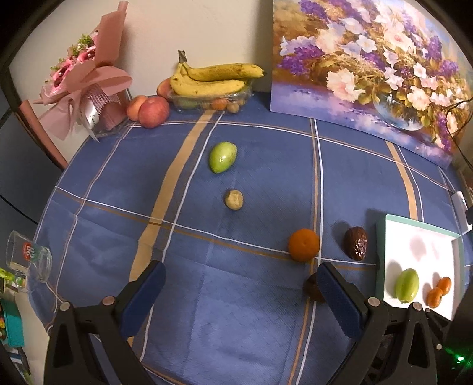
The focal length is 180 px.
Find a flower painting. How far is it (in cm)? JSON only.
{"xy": [340, 71], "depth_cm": 23.3}
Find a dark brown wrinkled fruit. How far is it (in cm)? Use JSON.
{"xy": [355, 240], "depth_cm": 18.9}
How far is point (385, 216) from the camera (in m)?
0.19
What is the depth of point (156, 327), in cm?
17.4
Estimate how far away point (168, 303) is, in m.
0.19
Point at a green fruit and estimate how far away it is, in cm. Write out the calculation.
Position in the image: (222, 157)
Endpoints: (210, 151), (233, 162)
Size in the image = sqrt((233 - 210)**2 + (162 - 151)**2) = 25 px
Actual size ~ 3.7 cm
Depth = focal length * actual size / size in the image = 180 * 3.7 / 25 = 26.6 cm
